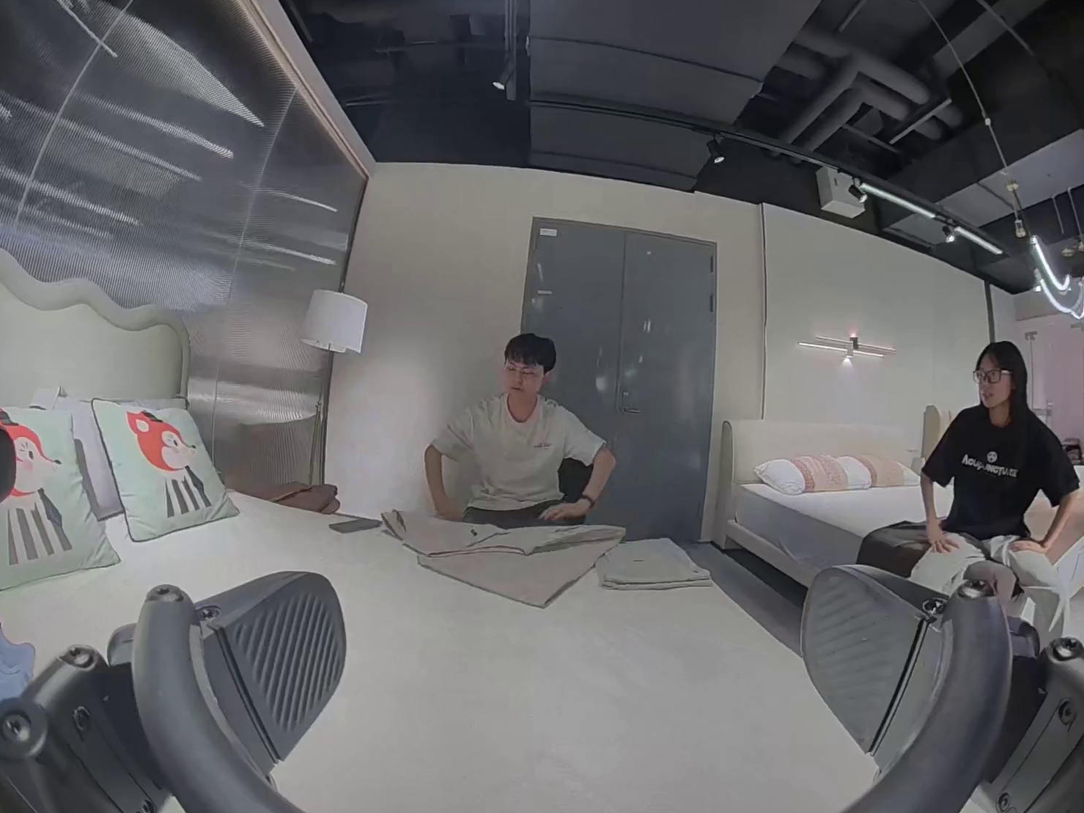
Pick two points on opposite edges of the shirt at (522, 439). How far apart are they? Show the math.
True span ≈ 55.2 cm
Edges: (468, 503), (555, 402)
Span in the image = √((555 − 468)² + (503 − 402)²) = 133 px
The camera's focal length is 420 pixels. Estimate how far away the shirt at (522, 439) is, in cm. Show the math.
Distance = focal length × true span ÷ span in the image = 420 × 55.2 ÷ 133 = 174.3 cm
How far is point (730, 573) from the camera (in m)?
2.30
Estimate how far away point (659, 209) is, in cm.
310.6
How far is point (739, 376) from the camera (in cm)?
305.3
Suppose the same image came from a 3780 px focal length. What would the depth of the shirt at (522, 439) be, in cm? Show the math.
Distance = focal length × true span ÷ span in the image = 3780 × 55.2 ÷ 133 = 1568.8 cm
